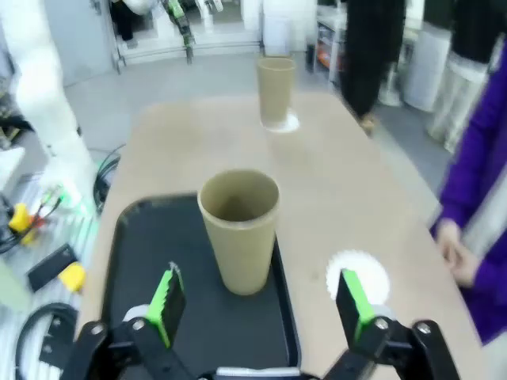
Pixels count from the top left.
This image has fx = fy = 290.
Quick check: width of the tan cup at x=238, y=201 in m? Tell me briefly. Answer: The real width of the tan cup at x=238, y=201 is roughly 0.072 m.
